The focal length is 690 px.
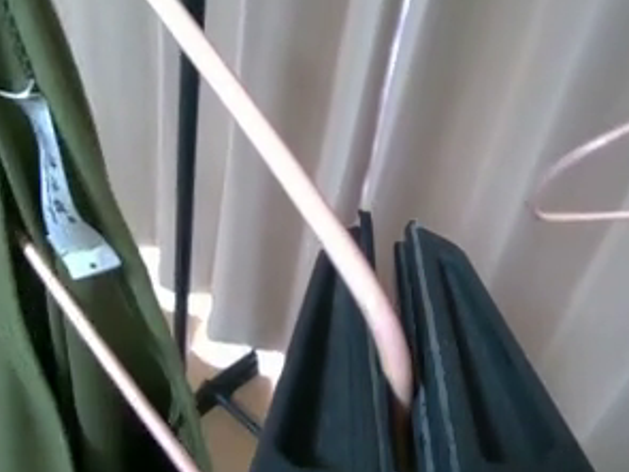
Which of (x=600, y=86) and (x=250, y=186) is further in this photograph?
(x=250, y=186)

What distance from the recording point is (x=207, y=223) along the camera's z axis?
117.3cm

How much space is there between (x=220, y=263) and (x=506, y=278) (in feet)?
1.64

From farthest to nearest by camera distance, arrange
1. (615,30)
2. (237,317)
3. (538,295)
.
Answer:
(237,317) > (538,295) > (615,30)

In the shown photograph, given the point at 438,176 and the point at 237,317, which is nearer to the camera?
the point at 438,176

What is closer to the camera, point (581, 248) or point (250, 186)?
point (581, 248)

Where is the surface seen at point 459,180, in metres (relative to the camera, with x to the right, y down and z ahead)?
(0.163, -0.061, 0.783)

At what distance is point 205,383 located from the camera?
124.2 centimetres

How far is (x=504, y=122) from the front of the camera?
2.389 feet

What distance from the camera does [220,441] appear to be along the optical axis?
3.873 ft

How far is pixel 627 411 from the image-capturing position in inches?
32.51

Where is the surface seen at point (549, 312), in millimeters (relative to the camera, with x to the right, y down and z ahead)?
(272, 90, 795)

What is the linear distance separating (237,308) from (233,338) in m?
0.09

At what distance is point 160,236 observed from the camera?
4.091 feet

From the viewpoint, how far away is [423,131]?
75.2 centimetres

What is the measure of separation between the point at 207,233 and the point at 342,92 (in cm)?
45.5

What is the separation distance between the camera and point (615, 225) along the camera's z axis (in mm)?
691

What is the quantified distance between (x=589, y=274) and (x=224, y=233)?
0.55m

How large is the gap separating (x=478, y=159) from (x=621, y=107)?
175 millimetres

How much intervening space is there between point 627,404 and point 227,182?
61.3cm

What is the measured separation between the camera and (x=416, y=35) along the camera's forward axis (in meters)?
0.71

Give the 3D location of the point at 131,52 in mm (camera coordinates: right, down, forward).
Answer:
(-251, -250, 984)

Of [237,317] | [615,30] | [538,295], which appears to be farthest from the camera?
[237,317]
